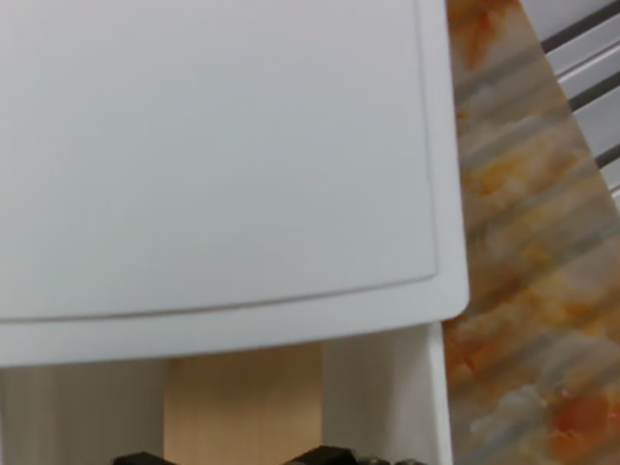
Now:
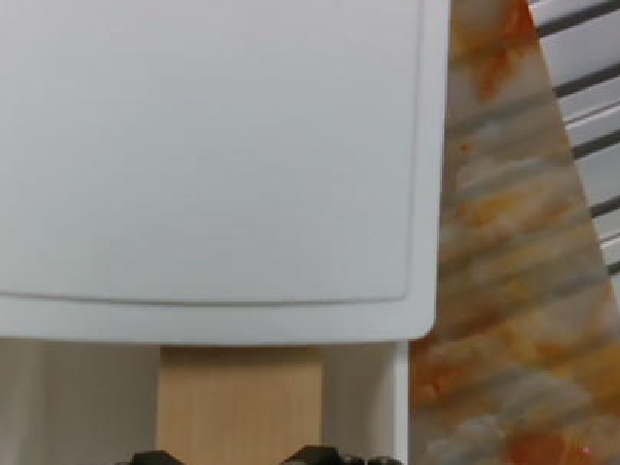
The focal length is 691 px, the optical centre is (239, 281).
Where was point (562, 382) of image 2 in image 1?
[596, 339]
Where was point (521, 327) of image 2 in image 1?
[545, 290]
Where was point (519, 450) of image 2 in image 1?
[563, 416]
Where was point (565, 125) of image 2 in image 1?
[557, 78]
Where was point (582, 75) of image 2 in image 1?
[566, 29]
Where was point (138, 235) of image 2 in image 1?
[162, 234]
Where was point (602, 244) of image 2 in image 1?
[613, 193]
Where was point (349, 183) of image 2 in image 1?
[372, 149]
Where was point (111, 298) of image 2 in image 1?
[143, 304]
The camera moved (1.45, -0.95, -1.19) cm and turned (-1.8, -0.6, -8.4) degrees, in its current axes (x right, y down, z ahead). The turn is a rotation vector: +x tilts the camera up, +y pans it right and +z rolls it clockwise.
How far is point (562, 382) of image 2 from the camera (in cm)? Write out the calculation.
In image 1: (596, 339)
Lens distortion: small
Without the rotation = (596, 339) rotated by (1.8, 0.6, 8.4) degrees = (593, 370)
Disparity in x = 593 - 562 = 31 px
Pixels from centre = 593 - 239 = 354 px
Depth = (focal length * move right - pixels from centre * move ahead) / disparity = (691 * 1.45 - 354 * (-1.19)) / 31 = (1001.95 - (-421.26)) / 31 = 1423.21 / 31 = 45.9 cm
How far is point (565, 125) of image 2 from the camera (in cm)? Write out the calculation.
In image 1: (557, 78)
Lens distortion: small
Without the rotation = (557, 78) rotated by (1.8, 0.6, 8.4) degrees = (597, 103)
Disparity in x = 597 - 565 = 32 px
Pixels from centre = 597 - 239 = 358 px
Depth = (focal length * move right - pixels from centre * move ahead) / disparity = (691 * 1.45 - 358 * (-1.19)) / 32 = (1001.95 - (-426.02)) / 32 = 1427.97 / 32 = 44.6 cm
